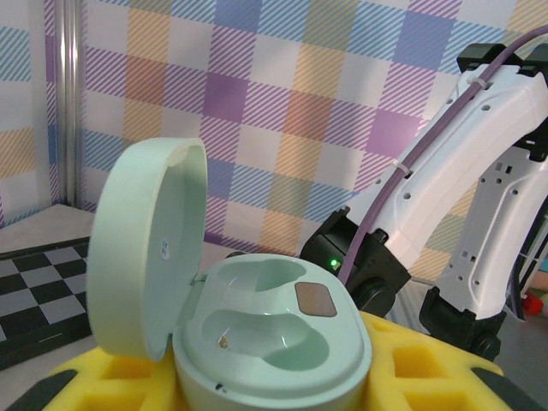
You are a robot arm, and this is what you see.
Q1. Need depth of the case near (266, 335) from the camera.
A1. 2.7 inches

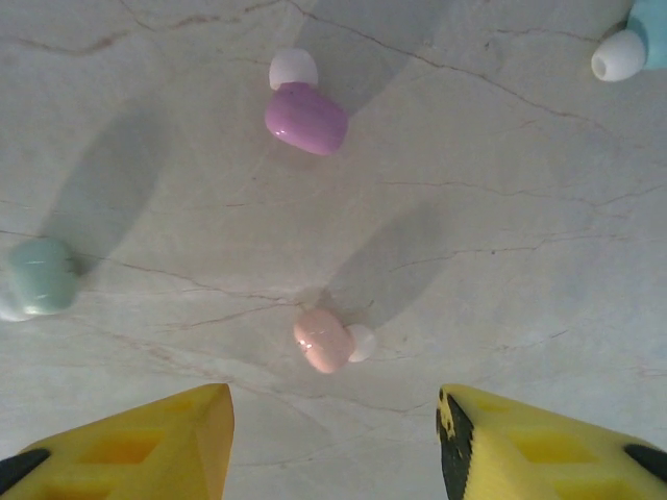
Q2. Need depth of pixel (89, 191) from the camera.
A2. 4.4 inches

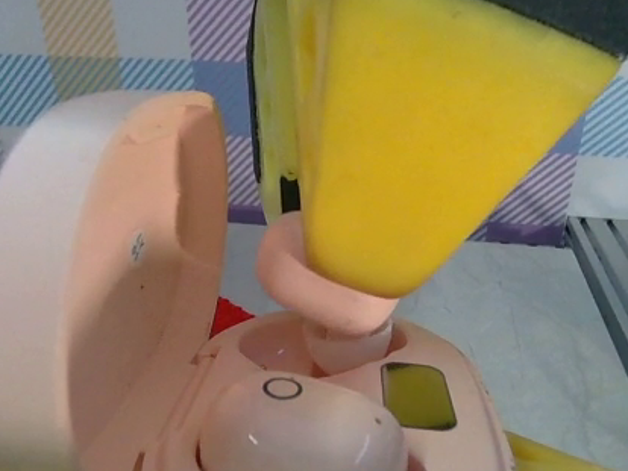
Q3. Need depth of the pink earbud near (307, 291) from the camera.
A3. 3.1 inches

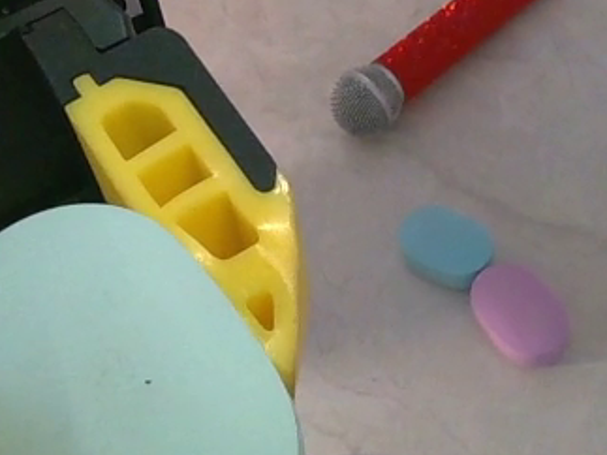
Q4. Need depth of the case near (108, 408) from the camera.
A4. 3.7 inches

